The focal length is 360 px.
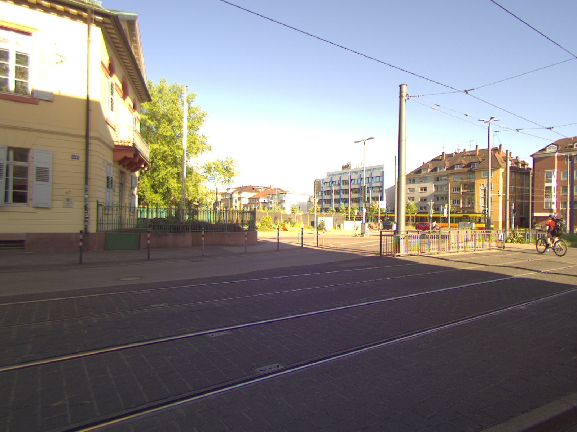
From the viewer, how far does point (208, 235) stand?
1708cm

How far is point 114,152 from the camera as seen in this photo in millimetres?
16553

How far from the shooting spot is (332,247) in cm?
1693

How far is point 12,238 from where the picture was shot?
13031 millimetres

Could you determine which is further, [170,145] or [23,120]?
[170,145]

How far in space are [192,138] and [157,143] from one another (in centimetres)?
473

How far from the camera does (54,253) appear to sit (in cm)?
1230

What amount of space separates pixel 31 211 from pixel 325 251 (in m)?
11.1

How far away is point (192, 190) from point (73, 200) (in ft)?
151

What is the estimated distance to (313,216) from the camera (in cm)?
5721

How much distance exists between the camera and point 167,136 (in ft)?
170

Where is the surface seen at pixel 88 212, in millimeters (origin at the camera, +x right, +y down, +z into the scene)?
(-7784, -114, 14060)

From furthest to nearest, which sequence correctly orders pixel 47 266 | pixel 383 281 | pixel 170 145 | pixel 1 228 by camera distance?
pixel 170 145 > pixel 1 228 > pixel 47 266 > pixel 383 281

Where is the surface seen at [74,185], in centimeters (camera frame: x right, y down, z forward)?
(-818, -112, 1382)

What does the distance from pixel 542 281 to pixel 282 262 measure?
677 cm

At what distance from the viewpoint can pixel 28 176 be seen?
43.0ft

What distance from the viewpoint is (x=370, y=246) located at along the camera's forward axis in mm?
17779

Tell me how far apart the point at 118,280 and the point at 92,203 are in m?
7.66

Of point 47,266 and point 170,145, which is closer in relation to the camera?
point 47,266

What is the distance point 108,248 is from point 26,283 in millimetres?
6781

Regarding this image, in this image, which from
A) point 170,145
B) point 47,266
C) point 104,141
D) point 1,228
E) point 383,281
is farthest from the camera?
point 170,145

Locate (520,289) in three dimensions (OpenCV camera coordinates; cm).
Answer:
(465, 143, 698)

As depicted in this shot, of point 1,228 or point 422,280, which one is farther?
point 1,228
